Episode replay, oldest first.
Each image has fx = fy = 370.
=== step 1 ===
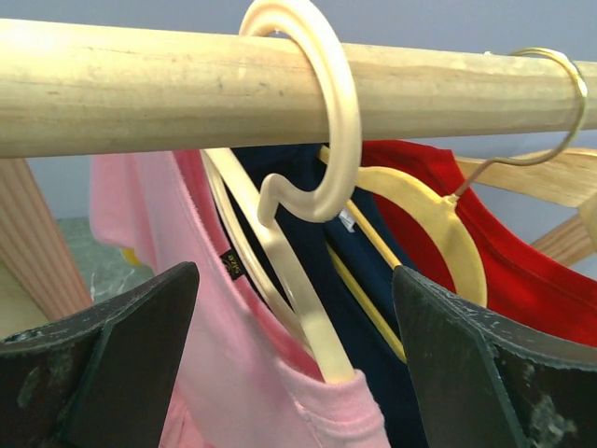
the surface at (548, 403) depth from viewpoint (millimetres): 63
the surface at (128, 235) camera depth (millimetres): 411
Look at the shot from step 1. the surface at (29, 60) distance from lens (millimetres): 67
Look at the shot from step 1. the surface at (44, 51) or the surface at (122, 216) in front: surface at (44, 51)
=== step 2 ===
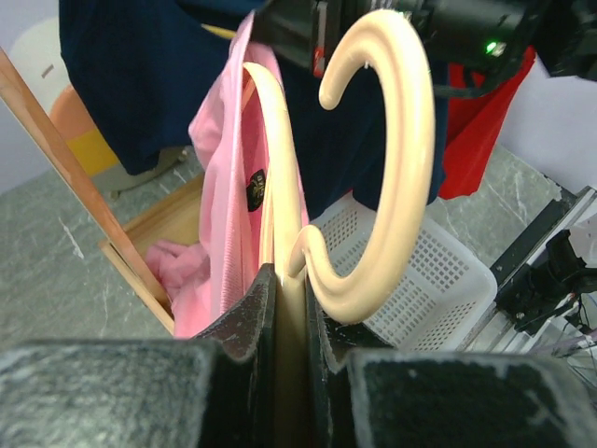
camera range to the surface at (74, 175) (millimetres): 309
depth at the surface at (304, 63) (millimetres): 290
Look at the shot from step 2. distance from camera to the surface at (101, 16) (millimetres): 401
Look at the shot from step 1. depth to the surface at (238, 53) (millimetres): 83
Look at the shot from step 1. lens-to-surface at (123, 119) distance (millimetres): 76
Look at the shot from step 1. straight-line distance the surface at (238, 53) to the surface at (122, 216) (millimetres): 354
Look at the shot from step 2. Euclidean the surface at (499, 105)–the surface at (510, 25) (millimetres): 247
